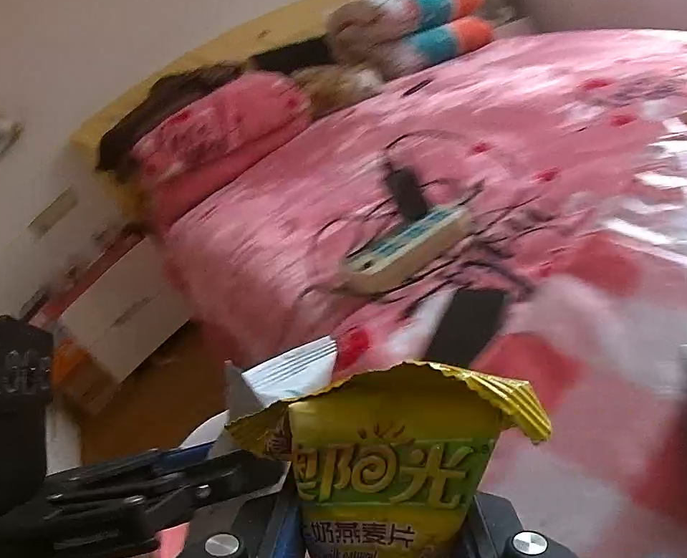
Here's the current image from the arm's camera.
How far is the point at column 208, row 399 from where the picture was taken? Tell me briefly.
Around 1362 millimetres.

distance from camera to the point at column 323, row 284? Tell me briefly.
590 millimetres or so.

How far does the point at column 634, row 35 lie from the point of view of this shot? Tell me briefly.
1167 millimetres, roughly.

is the point at column 290, row 540 closer than 180 millimetres to the camera
Write 1 for yes and 0 for no.
1

Does the point at column 471, row 311 lie farther from the camera than the point at column 364, row 293? Write 1 for yes and 0 for no.
0

I need to know if the point at column 283, row 253 is closer than 500 millimetres to the camera. Write 1 for yes and 0 for no.
0

Using depth, how far is the point at column 323, row 284 from the point at column 471, row 311? Tell me briefly.
About 232 millimetres apart.

